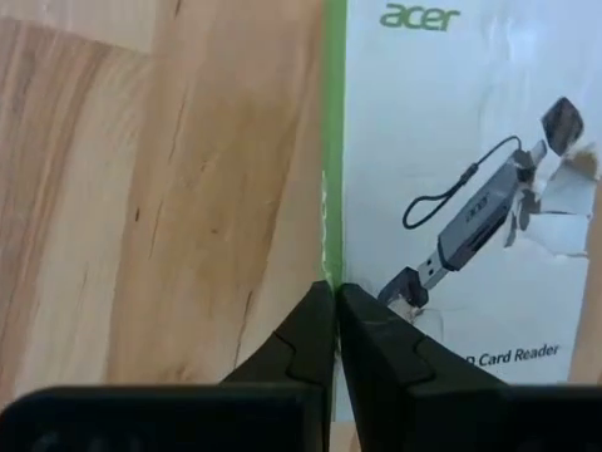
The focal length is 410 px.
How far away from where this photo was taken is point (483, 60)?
4.75 inches

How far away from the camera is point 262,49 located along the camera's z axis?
11.5 cm

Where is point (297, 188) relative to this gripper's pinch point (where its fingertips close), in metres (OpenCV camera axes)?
(-0.011, -0.031, 0.015)

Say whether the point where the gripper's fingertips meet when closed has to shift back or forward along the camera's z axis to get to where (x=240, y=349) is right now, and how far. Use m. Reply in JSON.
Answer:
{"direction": "forward", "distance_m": 0.023}

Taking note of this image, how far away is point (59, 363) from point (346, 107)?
0.117m

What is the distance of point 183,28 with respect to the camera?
0.110 metres

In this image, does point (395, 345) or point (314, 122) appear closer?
point (395, 345)

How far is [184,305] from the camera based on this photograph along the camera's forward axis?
127mm

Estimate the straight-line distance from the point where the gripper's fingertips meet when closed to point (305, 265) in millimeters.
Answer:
23

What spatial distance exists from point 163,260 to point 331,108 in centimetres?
6.7

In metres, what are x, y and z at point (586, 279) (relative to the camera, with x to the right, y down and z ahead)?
(0.104, 0.019, 0.147)

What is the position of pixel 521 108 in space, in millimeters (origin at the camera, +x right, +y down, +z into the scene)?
(68, -36, 126)

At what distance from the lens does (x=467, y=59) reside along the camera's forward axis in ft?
0.392

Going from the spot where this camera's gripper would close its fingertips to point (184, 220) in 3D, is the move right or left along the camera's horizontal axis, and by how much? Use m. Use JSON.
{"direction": "left", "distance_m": 0.044}

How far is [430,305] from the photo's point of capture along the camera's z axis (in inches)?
5.17

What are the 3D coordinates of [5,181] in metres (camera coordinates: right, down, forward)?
(-0.082, -0.012, 0.111)

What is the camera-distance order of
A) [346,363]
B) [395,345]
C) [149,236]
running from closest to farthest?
1. [395,345]
2. [346,363]
3. [149,236]

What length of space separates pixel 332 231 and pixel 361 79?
0.044m

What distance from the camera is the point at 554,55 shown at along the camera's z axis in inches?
4.92

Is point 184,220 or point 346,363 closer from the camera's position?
point 346,363

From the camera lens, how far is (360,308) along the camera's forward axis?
3.45 inches

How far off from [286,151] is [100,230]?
59 millimetres

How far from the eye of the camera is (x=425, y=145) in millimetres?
122

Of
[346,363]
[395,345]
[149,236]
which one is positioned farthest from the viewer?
[149,236]

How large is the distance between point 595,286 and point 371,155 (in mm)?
102

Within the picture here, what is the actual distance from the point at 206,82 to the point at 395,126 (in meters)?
0.056

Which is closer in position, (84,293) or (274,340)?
(274,340)
